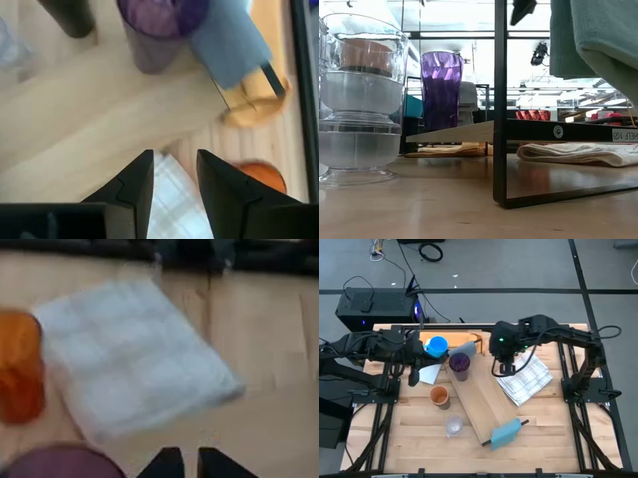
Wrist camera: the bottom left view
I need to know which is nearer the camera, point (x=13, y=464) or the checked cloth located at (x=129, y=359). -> point (x=13, y=464)
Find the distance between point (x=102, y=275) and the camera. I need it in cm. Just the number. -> 74.2
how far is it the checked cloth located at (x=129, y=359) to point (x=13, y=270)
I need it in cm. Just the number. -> 28.2
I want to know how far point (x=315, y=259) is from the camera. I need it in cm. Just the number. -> 75.6
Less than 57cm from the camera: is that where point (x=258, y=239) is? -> no
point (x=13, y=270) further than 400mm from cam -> yes
